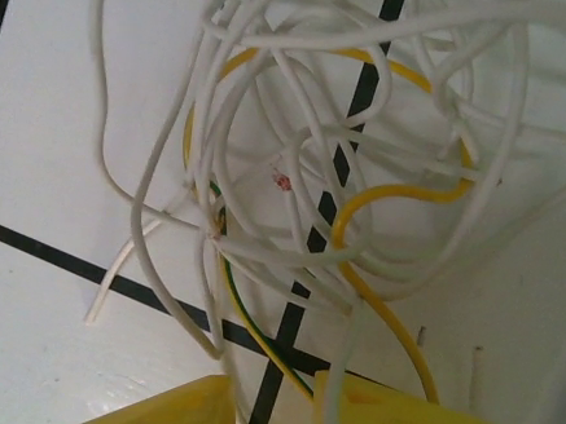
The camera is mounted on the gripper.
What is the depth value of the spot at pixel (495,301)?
approx. 9.5 cm

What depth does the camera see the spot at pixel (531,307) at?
approx. 9.3 cm

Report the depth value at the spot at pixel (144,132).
approx. 11.7 cm

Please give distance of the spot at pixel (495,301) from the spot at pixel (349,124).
approx. 4.4 cm

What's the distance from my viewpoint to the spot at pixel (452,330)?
approx. 9.7 cm

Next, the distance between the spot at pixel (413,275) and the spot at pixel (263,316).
approx. 3.2 cm

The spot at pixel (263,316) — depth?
approx. 10.7 cm

